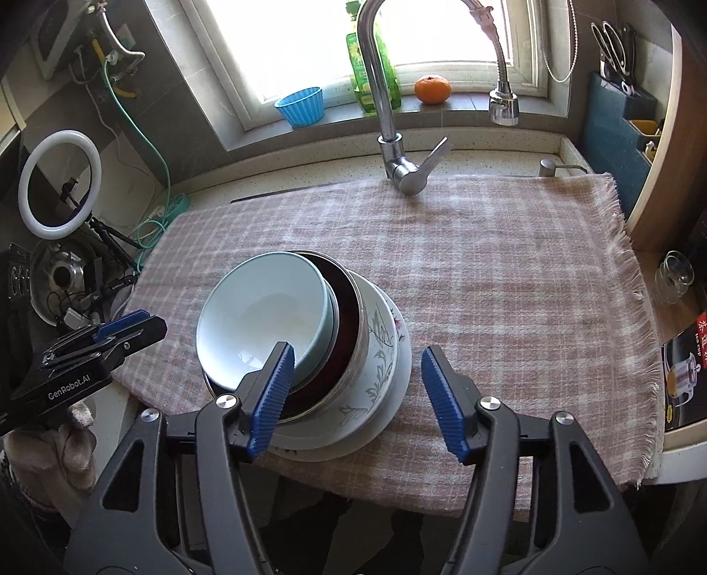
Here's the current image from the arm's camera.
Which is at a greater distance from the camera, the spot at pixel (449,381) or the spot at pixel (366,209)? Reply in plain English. Depth comparison of the spot at pixel (449,381) and the spot at pixel (366,209): the farther is the spot at pixel (366,209).
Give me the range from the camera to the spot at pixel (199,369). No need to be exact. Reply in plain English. The z-distance from the camera to the spot at pixel (199,369) is 12 in.
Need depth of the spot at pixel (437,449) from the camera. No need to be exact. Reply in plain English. The distance from the camera to the spot at pixel (437,449) is 8 in.
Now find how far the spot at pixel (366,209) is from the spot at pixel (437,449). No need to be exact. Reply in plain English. The real-world distance between the spot at pixel (437,449) and the spot at pixel (366,209) is approximately 13 in.
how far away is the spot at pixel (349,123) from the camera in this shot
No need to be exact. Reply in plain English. From where the picture was taken, the spot at pixel (349,123) is about 20 in away.
